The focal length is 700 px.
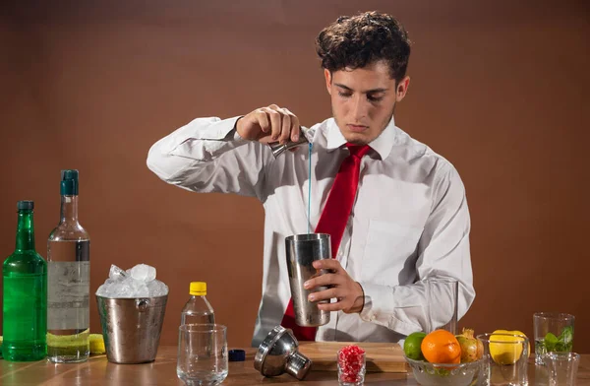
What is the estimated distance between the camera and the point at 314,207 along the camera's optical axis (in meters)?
2.62

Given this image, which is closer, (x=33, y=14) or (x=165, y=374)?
(x=165, y=374)

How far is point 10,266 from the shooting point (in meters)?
1.71

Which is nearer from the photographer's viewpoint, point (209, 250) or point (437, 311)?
point (437, 311)

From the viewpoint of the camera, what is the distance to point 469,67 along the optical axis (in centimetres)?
297

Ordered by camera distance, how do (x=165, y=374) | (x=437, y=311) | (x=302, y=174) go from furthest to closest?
1. (x=302, y=174)
2. (x=437, y=311)
3. (x=165, y=374)

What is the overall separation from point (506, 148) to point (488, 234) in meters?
0.38

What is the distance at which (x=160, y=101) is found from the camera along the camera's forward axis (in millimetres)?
3041

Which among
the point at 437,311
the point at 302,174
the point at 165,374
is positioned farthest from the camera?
the point at 302,174

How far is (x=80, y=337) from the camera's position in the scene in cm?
176

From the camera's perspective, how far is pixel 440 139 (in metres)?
2.96

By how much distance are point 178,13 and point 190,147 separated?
3.03ft

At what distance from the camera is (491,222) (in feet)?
9.77

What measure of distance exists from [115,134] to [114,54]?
349 mm

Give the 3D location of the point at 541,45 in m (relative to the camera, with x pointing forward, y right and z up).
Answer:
(2.97, 1.04, 0.62)

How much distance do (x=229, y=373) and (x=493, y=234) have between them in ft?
5.47

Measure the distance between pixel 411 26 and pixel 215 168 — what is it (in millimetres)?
1053

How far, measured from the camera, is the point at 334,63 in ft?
9.18

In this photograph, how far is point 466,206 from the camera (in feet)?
8.98

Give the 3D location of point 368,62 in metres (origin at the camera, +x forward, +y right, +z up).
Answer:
(2.64, 0.28, 0.49)

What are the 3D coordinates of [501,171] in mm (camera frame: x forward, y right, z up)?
(2980, 879, 90)

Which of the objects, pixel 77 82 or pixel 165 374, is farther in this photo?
pixel 77 82

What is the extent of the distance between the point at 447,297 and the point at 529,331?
2.84 feet
